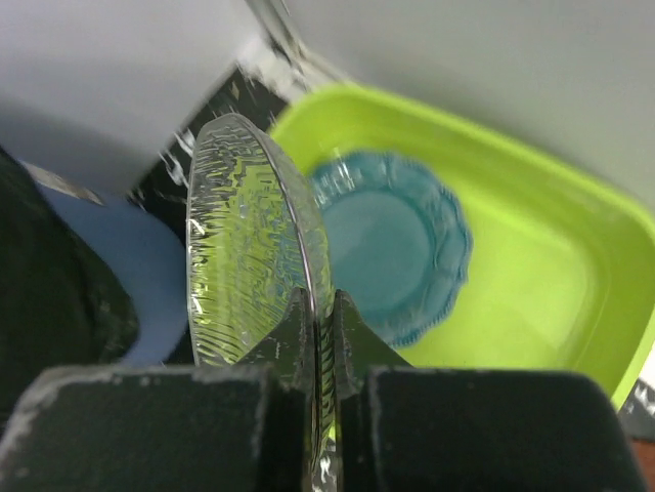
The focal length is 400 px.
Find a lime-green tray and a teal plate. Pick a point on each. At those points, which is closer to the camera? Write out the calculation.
Lime-green tray: at (553, 306), depth ≈ 36.5 cm
Teal plate: at (399, 246), depth ≈ 41.1 cm
Comparison: 36.5 < 41.1
Closer: lime-green tray
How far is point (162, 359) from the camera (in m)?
0.442
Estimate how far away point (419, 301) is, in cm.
38.6
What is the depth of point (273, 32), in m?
0.509
